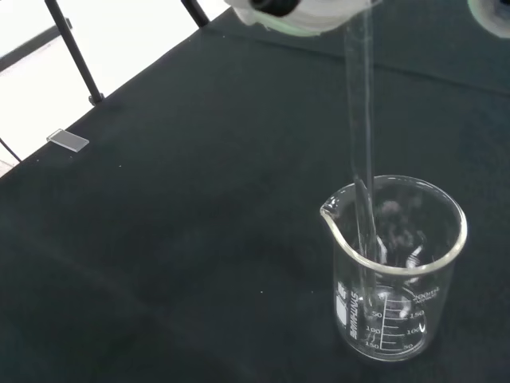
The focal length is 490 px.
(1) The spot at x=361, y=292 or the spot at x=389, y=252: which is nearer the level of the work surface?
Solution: spot at x=389, y=252
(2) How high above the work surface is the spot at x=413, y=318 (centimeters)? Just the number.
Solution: 5.1
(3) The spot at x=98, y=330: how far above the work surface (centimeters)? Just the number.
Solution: 0.0
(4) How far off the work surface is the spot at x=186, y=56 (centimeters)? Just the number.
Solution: 0.0
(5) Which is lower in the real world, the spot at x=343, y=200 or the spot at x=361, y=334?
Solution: spot at x=361, y=334
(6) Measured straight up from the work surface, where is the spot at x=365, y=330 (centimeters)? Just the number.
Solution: 3.4
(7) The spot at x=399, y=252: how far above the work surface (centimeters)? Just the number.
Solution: 4.6
